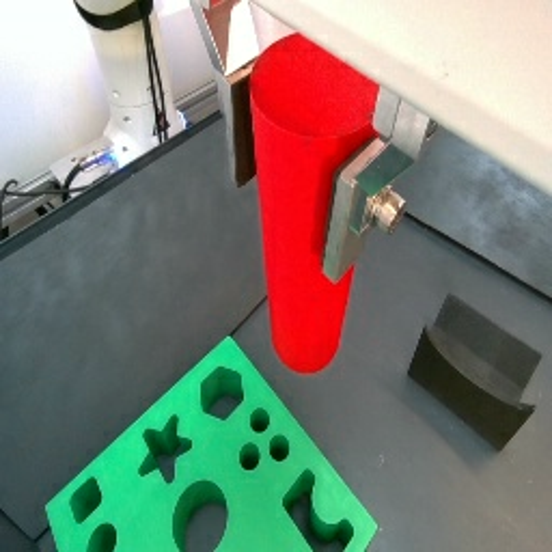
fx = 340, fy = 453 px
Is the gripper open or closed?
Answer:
The gripper is closed around a red cylindrical object, with its fingers held apart by it.
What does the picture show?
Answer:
A robot gripper holds a red cylinder above a dark grey surface with a green block full of shaped holes and a black curved block, with part of a white robot arm in the background.
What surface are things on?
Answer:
A dark grey tabletop.
Quick check: how far is the surface at (501, 361) from the surface at (85, 52)? Round it. Spell it out.
Answer:
Ninety-eight centimetres
